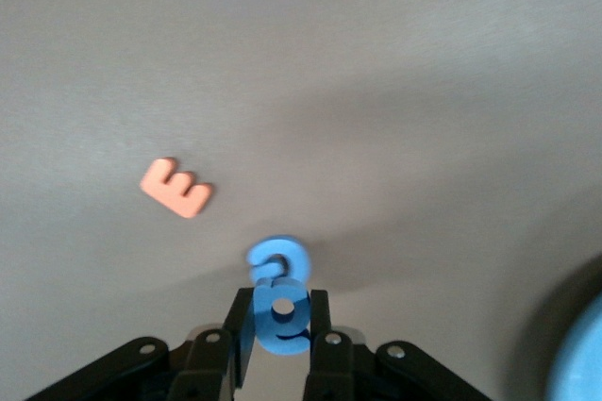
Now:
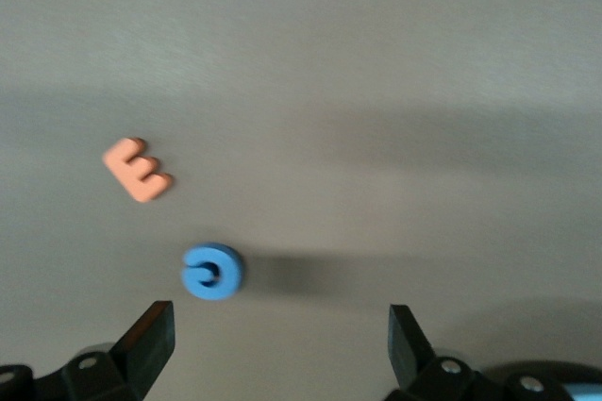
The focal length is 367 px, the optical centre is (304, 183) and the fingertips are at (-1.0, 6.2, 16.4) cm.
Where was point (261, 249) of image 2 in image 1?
[319, 226]
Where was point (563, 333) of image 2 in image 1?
out of view
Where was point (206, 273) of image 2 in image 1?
[275, 267]
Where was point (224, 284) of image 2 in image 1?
[295, 271]
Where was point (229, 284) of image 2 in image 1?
[301, 269]
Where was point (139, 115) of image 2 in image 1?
[163, 134]
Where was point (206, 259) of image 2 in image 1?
[271, 253]
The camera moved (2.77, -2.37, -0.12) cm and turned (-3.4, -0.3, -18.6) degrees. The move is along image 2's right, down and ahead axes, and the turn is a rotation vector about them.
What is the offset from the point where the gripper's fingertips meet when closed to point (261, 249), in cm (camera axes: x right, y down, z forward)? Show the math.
In image 1: (319, 226)
Lens distortion: small
With the camera's turn undone = (319, 226) rotated by (3.4, 0.3, 18.6) degrees = (310, 207)
Parallax in x = 310 - 261 = 49 px
Pixels from centre = 310 - 304 = 6 px
Depth = (focal length * move right - pixels from centre * move ahead) / parallax = (367 * 2.77 - 6 * (-0.12)) / 49 = (1016.59 - (-0.72)) / 49 = 1017.31 / 49 = 20.8 cm
Right of the camera = (x - centre x) * depth / focal length = (261 - 304) * 20.8 / 367 = -2.4 cm
Down from the camera = (y - centre y) * depth / focal length = (249 - 183) * 20.8 / 367 = 3.7 cm
From the fingertips = (right, down, depth) - fingertips = (-2.4, 3.7, 20.8) - (-1.0, 6.2, 16.4) = (-1.4, -2.5, 4.4) cm
Between the fingers? no
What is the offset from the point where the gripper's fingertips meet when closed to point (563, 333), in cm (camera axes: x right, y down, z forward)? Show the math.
In image 1: out of view, so can't triangulate
Estimated depth ~ 20.7 cm
Right of the camera ~ 14.8 cm
Down from the camera ~ 8.6 cm
From the fingertips = (right, down, depth) - fingertips = (14.8, 8.6, 20.7) - (-1.0, 6.2, 16.4) = (15.8, 2.4, 4.3) cm
Between the fingers? no
